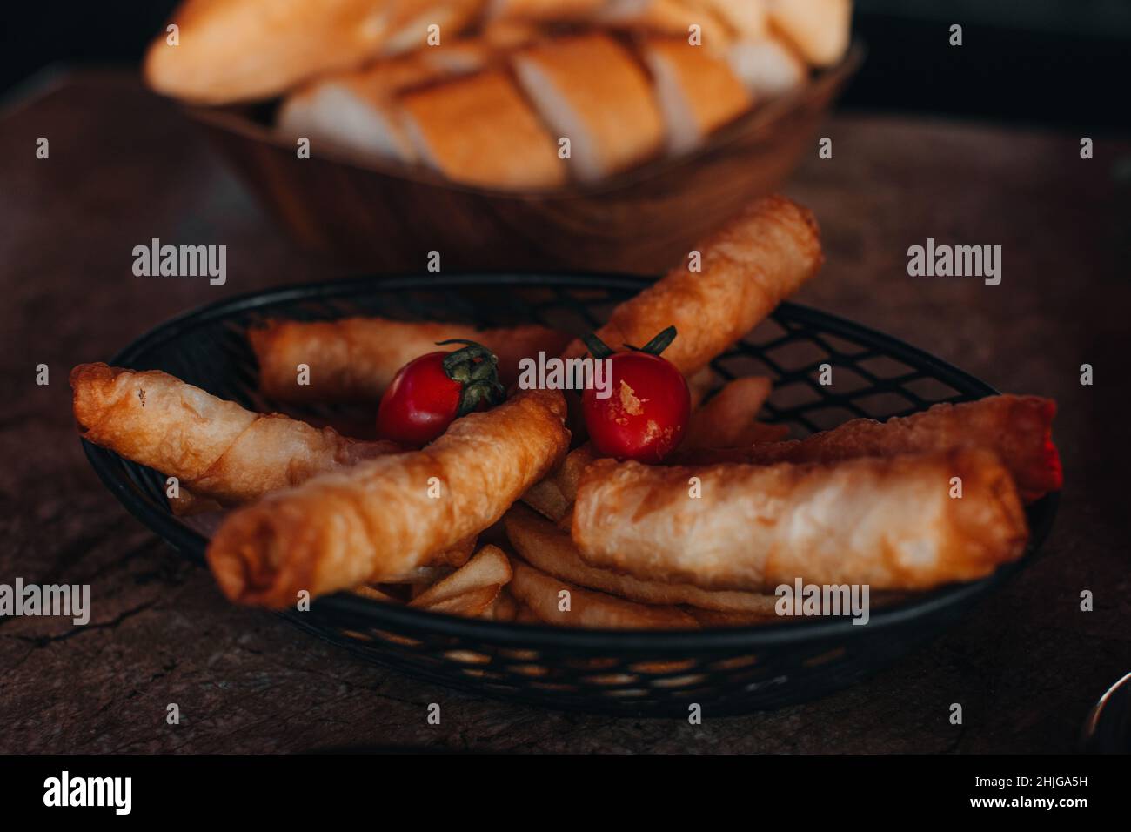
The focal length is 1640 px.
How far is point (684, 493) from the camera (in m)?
0.398
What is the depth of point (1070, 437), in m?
0.561
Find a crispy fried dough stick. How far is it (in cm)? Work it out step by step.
Location: (803, 520)
Endpoints: (576, 523), (1024, 520)
Apparent span = √((1024 − 576)² + (523 − 520)²) = 448 px
True span ≈ 10.6 cm
Distance = focal length × true span ÷ apparent span = 1640 × 10.6 ÷ 448 = 38.8 cm
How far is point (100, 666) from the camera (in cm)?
45.5
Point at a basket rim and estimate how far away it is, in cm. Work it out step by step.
Location: (549, 632)
Endpoints: (80, 441), (1030, 557)
Apparent span = √((1030 − 80)² + (557 − 441)²) = 957 px
True span ≈ 22.2 cm
Distance = focal length × true span ÷ apparent span = 1640 × 22.2 ÷ 957 = 38.0 cm
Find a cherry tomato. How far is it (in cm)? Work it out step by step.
Location: (438, 392)
Endpoints: (377, 429), (497, 358)
Apparent span = √((497 − 377)² + (429 − 358)²) = 139 px
True span ≈ 3.8 cm
Distance = focal length × true span ÷ apparent span = 1640 × 3.8 ÷ 139 = 44.8 cm
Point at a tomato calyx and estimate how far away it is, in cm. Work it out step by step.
Location: (647, 347)
Endpoints: (587, 346), (674, 339)
Apparent span = √((674 − 587)² + (346 − 339)²) = 87 px
True span ≈ 2.4 cm
Distance = focal length × true span ÷ apparent span = 1640 × 2.4 ÷ 87 = 45.2 cm
